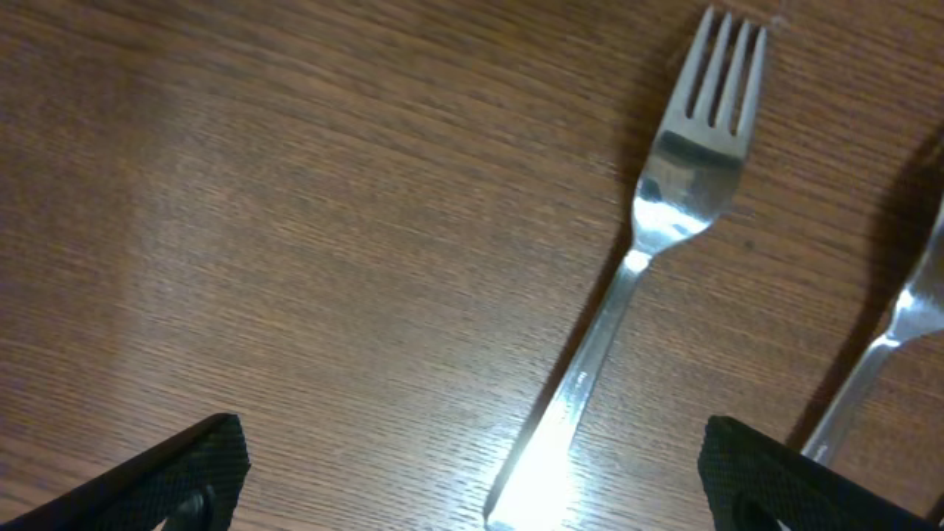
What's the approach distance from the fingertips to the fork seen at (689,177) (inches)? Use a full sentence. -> The remaining forward travel before the fingers are even with the fork seen at (689,177) is 2.3 in.
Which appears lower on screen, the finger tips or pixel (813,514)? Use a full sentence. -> In the picture, pixel (813,514) appears lower than the finger tips.
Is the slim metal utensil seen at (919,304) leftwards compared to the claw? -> No
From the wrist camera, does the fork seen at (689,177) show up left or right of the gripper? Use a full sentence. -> From the hand's current position, the fork seen at (689,177) is to the right.
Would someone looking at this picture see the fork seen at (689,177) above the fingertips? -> Yes.
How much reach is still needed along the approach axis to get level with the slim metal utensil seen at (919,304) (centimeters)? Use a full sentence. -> Measured along the approach axis, the fingertips are short of the slim metal utensil seen at (919,304) by 5.5 cm.
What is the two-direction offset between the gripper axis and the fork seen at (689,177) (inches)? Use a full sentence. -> The sideways and vertical offset from the gripper's axis to the fork seen at (689,177) is 2.4 in to the right and 1.5 in up.
